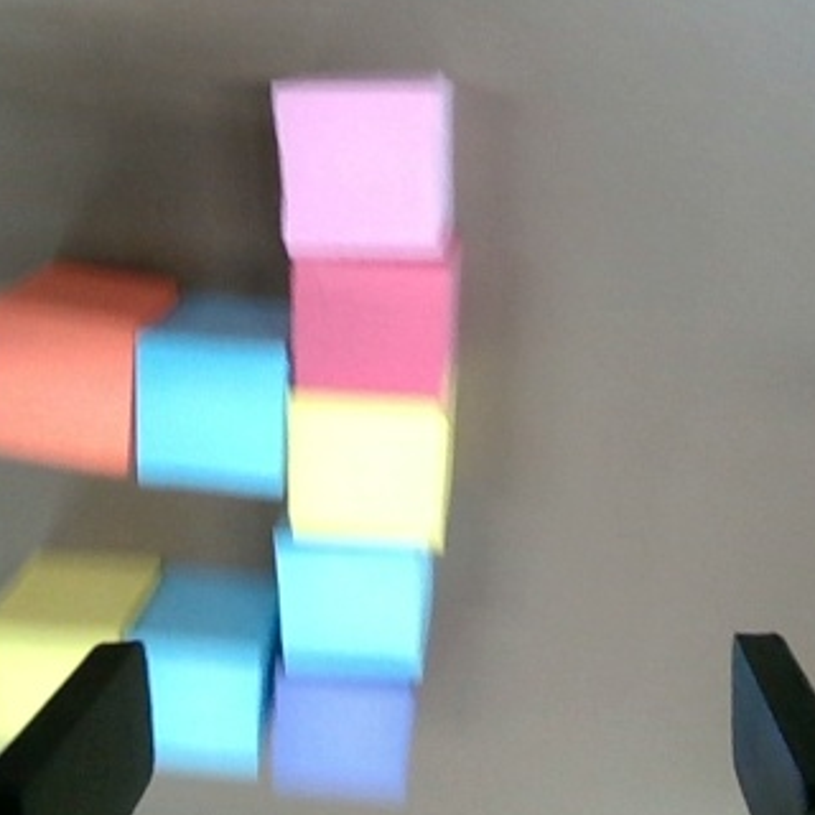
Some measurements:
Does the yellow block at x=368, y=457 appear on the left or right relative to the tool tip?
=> left
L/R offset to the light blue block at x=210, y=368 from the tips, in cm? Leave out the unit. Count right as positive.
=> -10.6
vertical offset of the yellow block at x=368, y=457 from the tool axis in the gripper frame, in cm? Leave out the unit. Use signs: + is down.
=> 3.2
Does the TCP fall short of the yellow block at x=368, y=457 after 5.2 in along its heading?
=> yes
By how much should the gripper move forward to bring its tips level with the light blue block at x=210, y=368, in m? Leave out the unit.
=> 0.231
